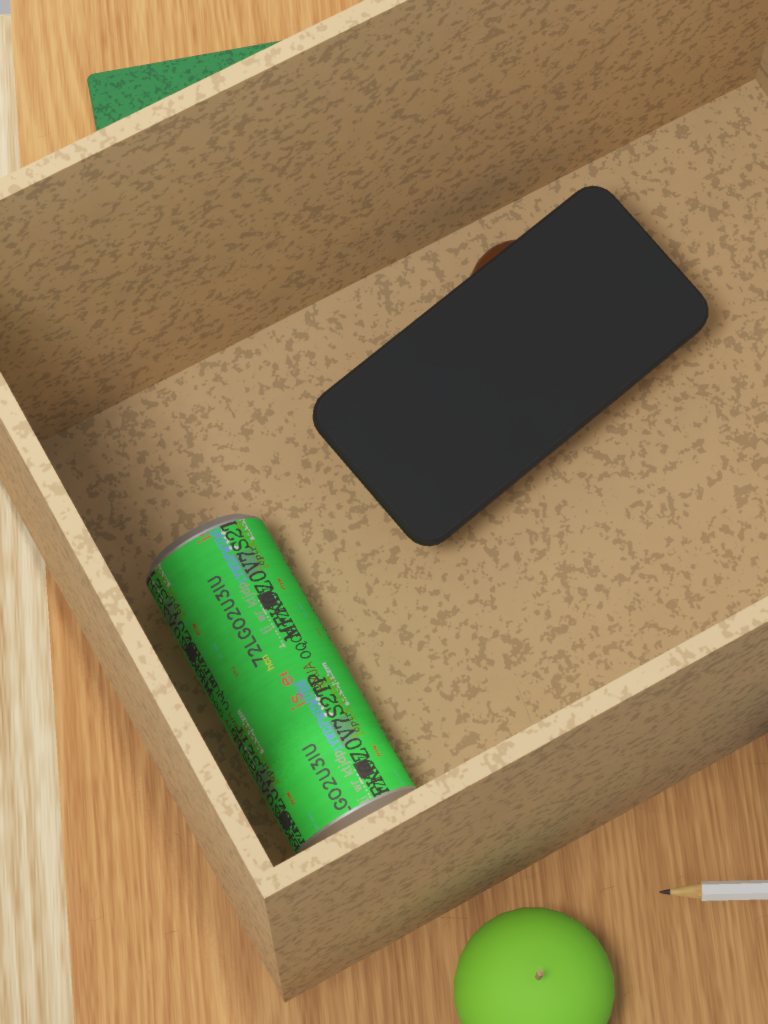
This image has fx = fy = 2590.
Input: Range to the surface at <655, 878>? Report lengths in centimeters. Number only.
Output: 102.5
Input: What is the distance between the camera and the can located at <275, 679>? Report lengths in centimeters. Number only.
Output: 99.2
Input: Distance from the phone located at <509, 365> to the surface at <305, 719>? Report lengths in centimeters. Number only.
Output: 16.9
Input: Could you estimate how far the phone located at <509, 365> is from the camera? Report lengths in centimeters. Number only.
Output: 104.2
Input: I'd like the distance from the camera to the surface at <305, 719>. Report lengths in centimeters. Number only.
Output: 98.7
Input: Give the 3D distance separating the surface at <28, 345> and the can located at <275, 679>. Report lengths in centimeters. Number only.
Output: 15.9
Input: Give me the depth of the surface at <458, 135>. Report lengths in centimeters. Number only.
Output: 102.6
